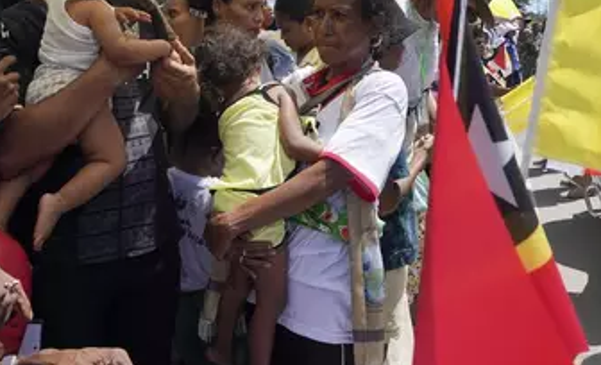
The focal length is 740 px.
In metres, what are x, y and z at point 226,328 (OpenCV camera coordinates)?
(-0.28, 0.55, 2.88)

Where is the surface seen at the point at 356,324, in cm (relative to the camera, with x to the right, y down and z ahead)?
(20, 49, 261)

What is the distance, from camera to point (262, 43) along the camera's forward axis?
303 cm

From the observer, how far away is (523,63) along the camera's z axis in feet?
49.5

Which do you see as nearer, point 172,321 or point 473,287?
point 473,287

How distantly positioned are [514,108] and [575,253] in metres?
4.86

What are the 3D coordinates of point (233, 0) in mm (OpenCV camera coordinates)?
(-326, -884, 3565)

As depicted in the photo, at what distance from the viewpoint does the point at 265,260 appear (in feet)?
8.60

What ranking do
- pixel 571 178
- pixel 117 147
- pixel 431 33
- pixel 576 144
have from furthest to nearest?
pixel 571 178 → pixel 431 33 → pixel 117 147 → pixel 576 144

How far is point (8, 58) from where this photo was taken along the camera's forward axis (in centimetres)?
220

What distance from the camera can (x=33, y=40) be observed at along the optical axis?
2.37m

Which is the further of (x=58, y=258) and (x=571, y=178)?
(x=571, y=178)

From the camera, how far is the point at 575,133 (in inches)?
57.7

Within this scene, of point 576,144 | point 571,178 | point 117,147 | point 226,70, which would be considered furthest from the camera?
point 571,178

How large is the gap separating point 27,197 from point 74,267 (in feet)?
0.85

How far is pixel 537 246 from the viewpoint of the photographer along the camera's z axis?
152cm

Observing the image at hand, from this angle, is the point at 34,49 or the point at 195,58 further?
the point at 195,58

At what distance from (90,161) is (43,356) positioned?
0.83 metres

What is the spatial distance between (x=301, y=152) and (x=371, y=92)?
1.05 ft

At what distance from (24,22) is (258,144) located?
2.87 ft

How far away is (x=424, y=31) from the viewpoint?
11.3ft

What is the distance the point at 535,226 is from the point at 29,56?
167 centimetres

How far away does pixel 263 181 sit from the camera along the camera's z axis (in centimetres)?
261
